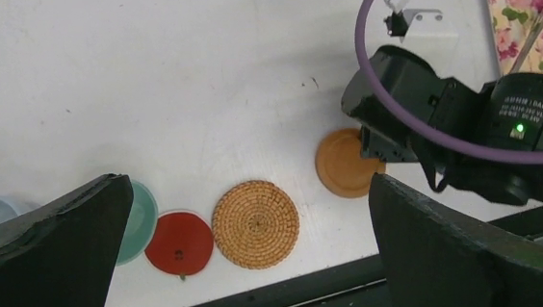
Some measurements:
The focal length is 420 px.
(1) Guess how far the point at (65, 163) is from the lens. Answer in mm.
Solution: 513 millimetres
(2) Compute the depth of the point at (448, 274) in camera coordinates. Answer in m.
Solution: 0.093 metres
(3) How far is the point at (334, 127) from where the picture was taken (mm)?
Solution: 550 millimetres
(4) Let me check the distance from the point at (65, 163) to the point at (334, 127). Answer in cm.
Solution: 34.6 centimetres
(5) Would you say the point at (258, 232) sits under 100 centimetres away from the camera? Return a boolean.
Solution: true
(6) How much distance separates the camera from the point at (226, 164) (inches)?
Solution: 20.9 inches
